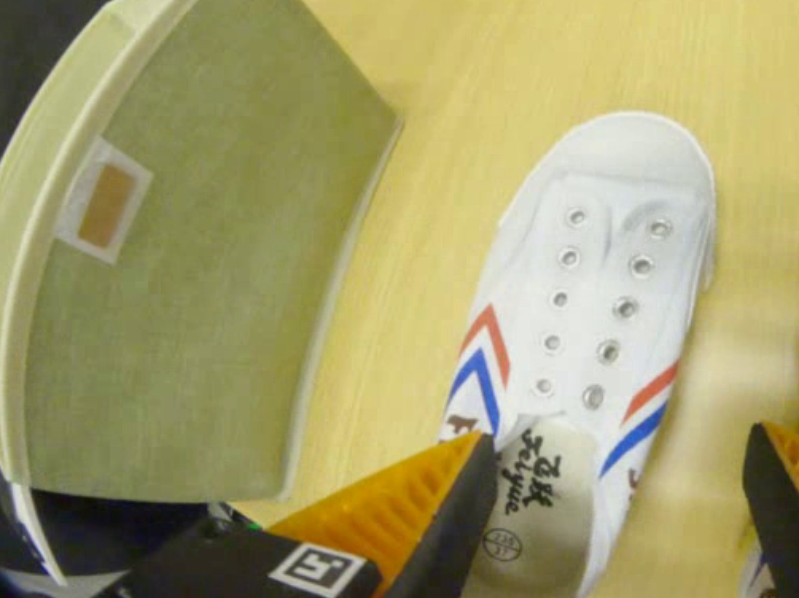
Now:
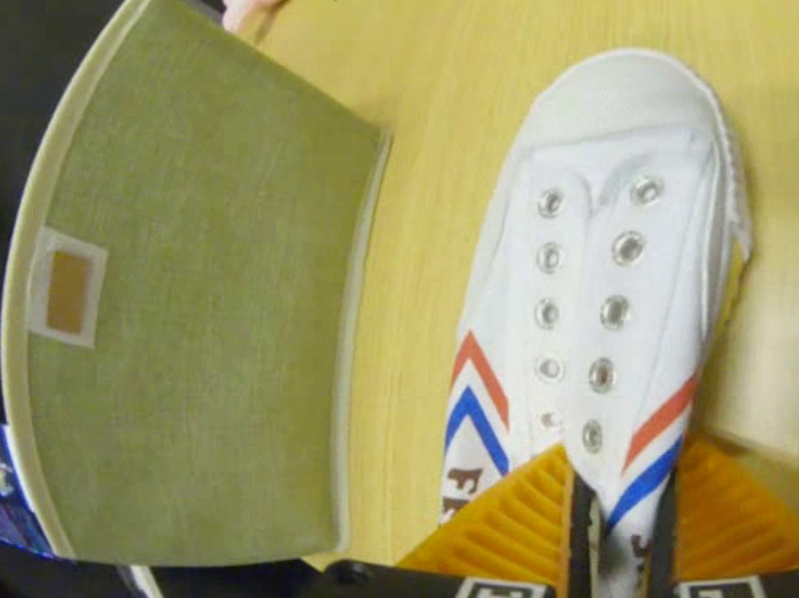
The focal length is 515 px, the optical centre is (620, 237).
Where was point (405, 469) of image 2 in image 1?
[369, 420]
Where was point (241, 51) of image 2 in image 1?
[307, 17]
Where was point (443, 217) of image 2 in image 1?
[446, 205]
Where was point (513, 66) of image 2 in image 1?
[531, 87]
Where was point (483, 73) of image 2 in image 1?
[501, 87]
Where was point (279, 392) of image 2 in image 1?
[266, 335]
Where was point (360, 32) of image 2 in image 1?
[381, 15]
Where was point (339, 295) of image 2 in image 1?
[332, 256]
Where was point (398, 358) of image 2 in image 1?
[382, 320]
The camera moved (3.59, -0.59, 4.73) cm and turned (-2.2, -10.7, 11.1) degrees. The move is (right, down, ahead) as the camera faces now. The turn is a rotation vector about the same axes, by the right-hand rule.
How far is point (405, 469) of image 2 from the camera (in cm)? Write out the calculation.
In image 1: (369, 420)
Lens distortion: too large to triangulate
Estimated depth ≈ 19.3 cm
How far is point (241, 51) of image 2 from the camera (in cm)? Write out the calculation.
In image 1: (307, 17)
Lens distortion: too large to triangulate
Estimated depth ≈ 16.7 cm
